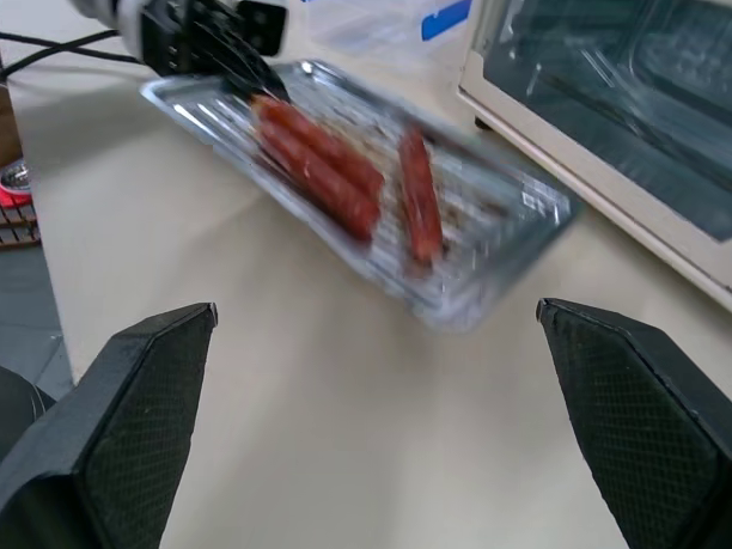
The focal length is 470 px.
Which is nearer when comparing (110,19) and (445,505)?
(445,505)

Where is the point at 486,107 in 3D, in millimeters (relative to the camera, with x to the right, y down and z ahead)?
(94, -132, 373)

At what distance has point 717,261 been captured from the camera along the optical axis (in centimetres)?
26.5

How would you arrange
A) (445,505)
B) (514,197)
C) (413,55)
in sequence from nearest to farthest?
1. (445,505)
2. (514,197)
3. (413,55)

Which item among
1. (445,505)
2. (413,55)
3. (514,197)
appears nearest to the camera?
(445,505)

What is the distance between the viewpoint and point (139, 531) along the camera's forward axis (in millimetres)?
65

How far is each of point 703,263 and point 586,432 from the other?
243 millimetres

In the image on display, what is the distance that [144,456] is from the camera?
0.067 metres

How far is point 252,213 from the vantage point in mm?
300

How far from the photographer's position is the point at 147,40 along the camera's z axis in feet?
0.987

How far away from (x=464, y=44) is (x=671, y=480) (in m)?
0.374

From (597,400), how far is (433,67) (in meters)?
0.476

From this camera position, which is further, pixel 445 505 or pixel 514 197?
pixel 514 197

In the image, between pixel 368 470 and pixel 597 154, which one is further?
pixel 597 154

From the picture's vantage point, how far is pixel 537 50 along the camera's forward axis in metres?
0.348

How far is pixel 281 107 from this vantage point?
262mm

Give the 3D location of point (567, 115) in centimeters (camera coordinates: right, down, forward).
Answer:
(14.2, -11.2, 33.5)

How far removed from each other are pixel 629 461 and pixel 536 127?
31.8 centimetres

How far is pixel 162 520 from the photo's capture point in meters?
0.072

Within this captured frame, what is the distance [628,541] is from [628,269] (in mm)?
255

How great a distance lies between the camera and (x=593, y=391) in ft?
0.269

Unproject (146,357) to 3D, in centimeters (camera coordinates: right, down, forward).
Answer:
(-3.3, 1.2, 7.0)

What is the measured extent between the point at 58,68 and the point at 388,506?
451 millimetres
